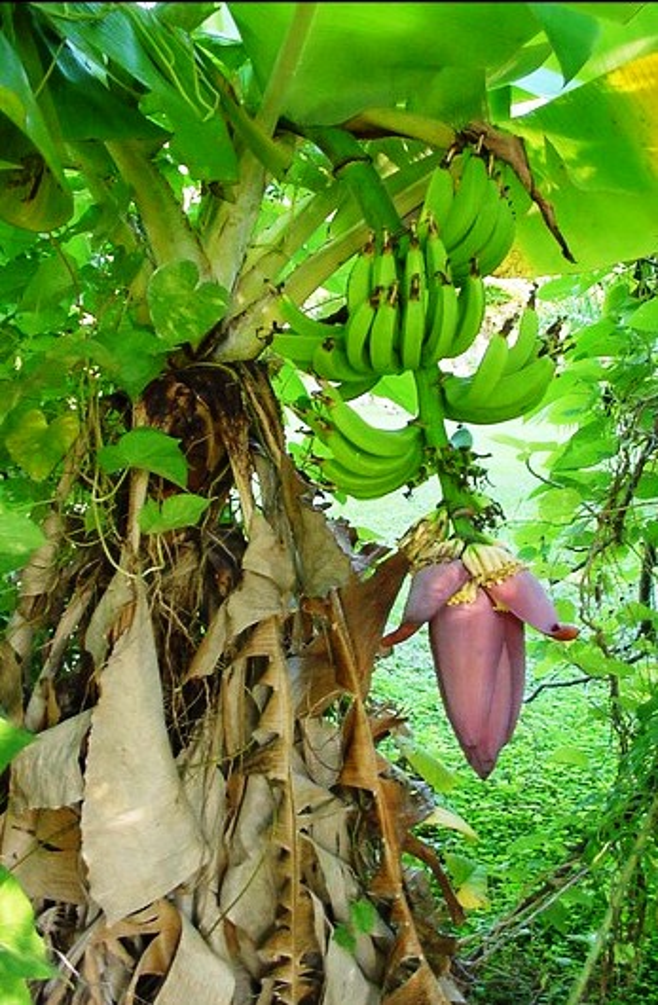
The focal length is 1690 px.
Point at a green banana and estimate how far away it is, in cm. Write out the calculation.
Location: (435, 268)
Endpoints: (427, 330), (433, 217)
Size in pixels = √((433 − 427)² + (330 − 217)²) = 113 px
Real size ≈ 13.9 cm
Distance = focal length × real size / size in pixels = 1690 × 13.9 / 113 = 207.9 cm
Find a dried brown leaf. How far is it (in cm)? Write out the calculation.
Location: (135, 784)
Endpoints: (135, 586), (135, 909)
Size in pixels = 909 − 586 = 323 px
Real size ≈ 39.8 cm
Distance = focal length × real size / size in pixels = 1690 × 39.8 / 323 = 208.2 cm
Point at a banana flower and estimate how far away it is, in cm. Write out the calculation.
Location: (478, 643)
Endpoints: (475, 547), (488, 776)
Size in pixels = √((488 − 475)² + (776 − 547)²) = 229 px
Real size ≈ 27.7 cm
Distance = focal length × real size / size in pixels = 1690 × 27.7 / 229 = 204.4 cm
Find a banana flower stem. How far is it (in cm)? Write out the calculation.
Location: (440, 456)
Endpoints: (420, 370), (469, 539)
Size in pixels = √((469 − 420)² + (539 − 370)²) = 176 px
Real size ≈ 21.8 cm
Distance = focal length × real size / size in pixels = 1690 × 21.8 / 176 = 209.3 cm
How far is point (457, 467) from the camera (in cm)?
208.7
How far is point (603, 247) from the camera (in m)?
2.549
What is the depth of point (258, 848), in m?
2.259
